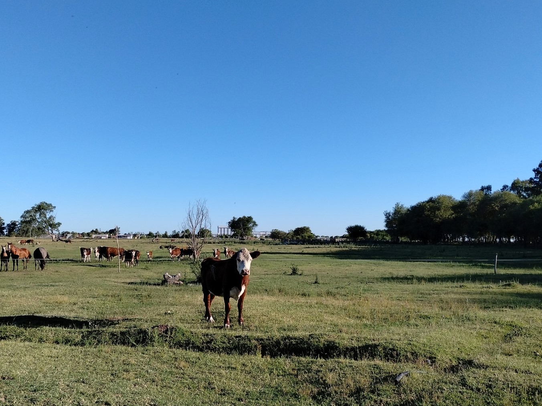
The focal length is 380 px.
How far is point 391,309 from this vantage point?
492 inches

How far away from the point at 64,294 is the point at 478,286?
18.7m

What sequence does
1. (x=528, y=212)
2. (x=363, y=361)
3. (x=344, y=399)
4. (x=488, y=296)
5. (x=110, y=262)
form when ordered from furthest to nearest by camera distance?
1. (x=528, y=212)
2. (x=110, y=262)
3. (x=488, y=296)
4. (x=363, y=361)
5. (x=344, y=399)

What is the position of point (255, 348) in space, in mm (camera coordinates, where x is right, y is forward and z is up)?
(-328, 8347, -3173)

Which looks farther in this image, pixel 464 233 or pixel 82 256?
pixel 464 233

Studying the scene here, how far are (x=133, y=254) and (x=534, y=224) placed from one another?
53862 millimetres

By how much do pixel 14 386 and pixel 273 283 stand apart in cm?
1534

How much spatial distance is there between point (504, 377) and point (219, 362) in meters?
4.80

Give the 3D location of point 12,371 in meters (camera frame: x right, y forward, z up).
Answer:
(-4.31, 6.35, -2.81)

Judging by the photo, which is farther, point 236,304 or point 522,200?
point 522,200

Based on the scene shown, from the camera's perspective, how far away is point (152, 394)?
18.9ft

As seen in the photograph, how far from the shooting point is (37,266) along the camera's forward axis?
30.3 meters

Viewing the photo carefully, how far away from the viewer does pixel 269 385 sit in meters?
6.23

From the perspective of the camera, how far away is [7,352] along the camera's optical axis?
24.9ft

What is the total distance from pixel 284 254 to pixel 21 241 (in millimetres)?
46163

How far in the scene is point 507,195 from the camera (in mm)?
73894

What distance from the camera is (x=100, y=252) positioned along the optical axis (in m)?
40.5

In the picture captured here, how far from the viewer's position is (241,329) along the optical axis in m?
9.62

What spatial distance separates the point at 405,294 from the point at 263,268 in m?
15.4

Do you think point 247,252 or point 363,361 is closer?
point 363,361

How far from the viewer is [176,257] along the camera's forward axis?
40.0m

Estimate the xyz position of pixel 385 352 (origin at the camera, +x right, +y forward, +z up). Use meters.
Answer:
(2.27, 7.68, -2.97)

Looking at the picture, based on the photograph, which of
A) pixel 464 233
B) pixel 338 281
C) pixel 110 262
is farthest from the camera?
pixel 464 233
